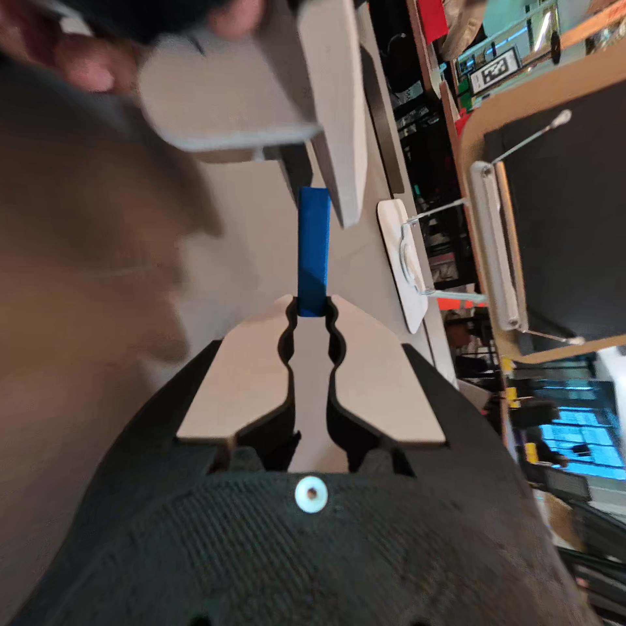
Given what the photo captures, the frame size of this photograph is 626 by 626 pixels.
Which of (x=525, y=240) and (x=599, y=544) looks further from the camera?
(x=599, y=544)

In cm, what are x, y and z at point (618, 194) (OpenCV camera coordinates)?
(34.8, -13.5, 29.9)

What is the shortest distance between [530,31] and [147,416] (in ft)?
24.260

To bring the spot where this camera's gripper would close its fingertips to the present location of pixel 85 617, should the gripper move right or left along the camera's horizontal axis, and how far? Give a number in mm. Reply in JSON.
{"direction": "left", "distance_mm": 32}

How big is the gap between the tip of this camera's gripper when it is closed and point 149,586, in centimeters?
11.9

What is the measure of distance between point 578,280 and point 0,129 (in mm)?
500

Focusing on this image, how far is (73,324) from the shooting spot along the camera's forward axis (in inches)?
4.08

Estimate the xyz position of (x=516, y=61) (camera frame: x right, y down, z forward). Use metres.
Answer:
(1.430, -1.770, 1.848)

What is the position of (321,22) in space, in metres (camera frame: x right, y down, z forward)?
(0.002, -0.068, 0.062)

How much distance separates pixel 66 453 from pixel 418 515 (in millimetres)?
122

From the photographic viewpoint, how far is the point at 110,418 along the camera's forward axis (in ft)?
0.357

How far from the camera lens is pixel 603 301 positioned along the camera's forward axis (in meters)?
0.328

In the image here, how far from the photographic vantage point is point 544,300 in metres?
0.338

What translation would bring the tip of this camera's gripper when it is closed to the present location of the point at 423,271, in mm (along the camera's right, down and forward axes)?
(243, -85, 435)

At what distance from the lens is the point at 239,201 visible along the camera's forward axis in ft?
0.597

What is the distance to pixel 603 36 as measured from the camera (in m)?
4.065

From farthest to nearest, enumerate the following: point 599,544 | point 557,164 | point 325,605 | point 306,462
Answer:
point 599,544, point 557,164, point 306,462, point 325,605

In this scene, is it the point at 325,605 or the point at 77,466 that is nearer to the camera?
the point at 325,605

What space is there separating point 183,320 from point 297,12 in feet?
0.412

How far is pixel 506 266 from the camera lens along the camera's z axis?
32.2cm

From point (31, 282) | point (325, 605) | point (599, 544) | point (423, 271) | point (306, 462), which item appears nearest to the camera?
point (325, 605)

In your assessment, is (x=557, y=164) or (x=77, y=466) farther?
(x=557, y=164)

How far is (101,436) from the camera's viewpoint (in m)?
0.105

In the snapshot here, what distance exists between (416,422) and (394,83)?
85.30 inches

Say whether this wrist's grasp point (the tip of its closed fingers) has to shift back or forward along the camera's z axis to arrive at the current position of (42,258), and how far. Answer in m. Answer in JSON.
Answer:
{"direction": "back", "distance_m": 0.046}

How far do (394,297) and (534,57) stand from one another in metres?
6.390

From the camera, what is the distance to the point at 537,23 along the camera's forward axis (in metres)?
4.366
